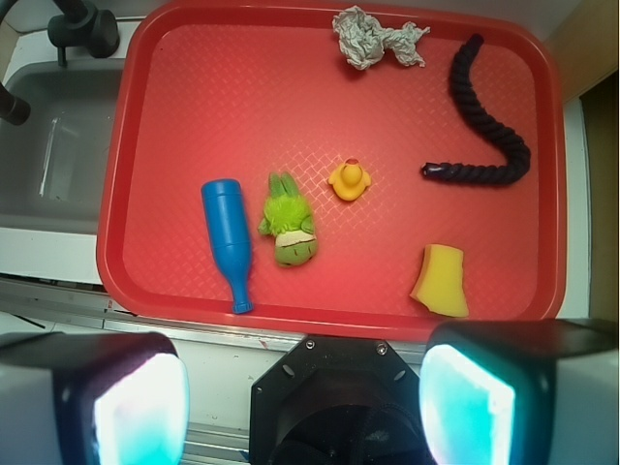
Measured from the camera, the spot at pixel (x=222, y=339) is 283 mm away.
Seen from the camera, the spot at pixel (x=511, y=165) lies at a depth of 275 mm.
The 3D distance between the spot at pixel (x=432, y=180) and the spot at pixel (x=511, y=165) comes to 71 mm.
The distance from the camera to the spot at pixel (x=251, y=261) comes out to 284 mm.
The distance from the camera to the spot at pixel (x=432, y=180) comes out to 287 mm.
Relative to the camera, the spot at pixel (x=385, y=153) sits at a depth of 290 mm.
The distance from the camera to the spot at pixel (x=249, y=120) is 297 mm.
